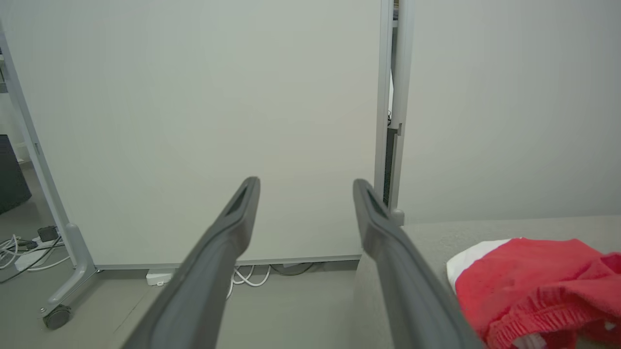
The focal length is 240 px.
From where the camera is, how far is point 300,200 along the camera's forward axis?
0.708 meters

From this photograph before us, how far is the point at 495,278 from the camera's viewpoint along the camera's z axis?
249 millimetres

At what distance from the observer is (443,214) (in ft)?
2.399

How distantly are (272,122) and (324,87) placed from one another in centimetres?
16.0

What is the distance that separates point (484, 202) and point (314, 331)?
24.76 inches

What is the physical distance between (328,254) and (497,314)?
1.961 ft

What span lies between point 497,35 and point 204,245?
768mm

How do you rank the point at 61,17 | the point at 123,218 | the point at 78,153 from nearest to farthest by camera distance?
the point at 61,17 → the point at 78,153 → the point at 123,218

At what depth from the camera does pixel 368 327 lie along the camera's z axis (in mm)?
342

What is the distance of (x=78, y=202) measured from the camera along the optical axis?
0.706 meters

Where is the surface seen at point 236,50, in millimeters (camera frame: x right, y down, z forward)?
(-171, -297, 570)

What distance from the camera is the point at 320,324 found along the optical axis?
0.641 m

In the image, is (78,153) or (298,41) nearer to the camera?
(298,41)

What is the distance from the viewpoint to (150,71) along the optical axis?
0.584 m

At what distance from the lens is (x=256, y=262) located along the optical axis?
0.783 meters

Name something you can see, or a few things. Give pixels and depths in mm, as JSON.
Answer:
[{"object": "garment", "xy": [533, 280], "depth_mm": 208}]

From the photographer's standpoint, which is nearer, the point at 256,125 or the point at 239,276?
the point at 256,125

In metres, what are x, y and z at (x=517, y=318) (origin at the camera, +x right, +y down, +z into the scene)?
(0.169, 0.118, 0.180)
